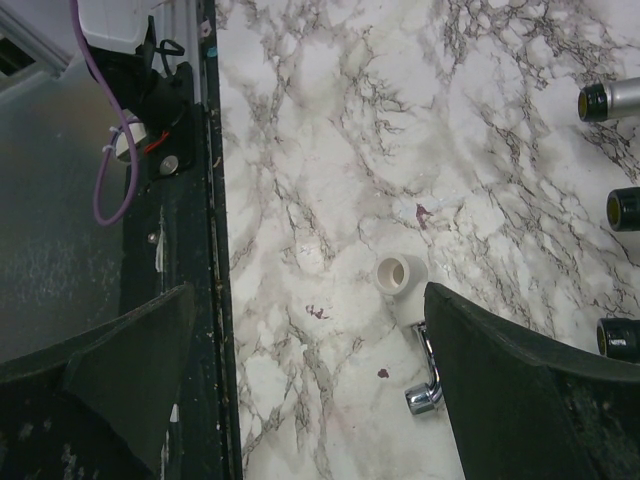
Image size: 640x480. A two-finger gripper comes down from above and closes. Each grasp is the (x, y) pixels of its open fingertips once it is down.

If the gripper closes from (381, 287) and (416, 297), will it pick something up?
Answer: No

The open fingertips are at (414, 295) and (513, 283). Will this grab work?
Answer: No

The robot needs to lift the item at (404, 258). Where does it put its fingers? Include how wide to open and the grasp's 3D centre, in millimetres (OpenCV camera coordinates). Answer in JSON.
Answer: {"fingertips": [[357, 294], [448, 287]], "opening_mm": 74, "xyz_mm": [64, 39, 320]}

